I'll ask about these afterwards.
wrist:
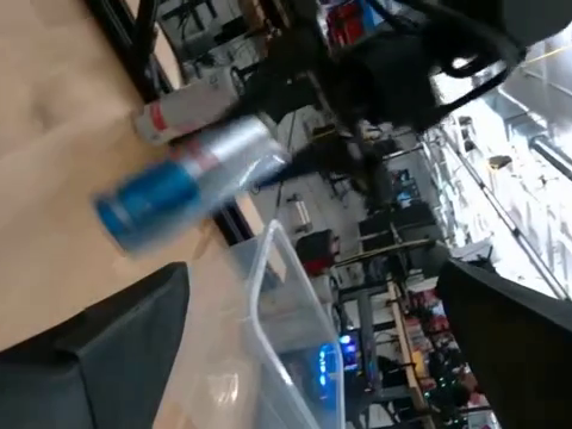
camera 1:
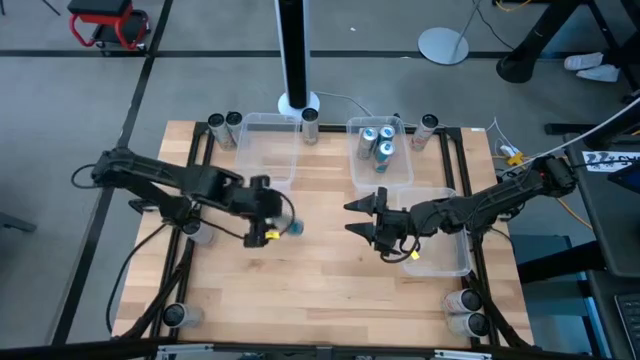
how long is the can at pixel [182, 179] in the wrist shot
0.131 m
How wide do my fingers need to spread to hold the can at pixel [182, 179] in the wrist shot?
0.048 m
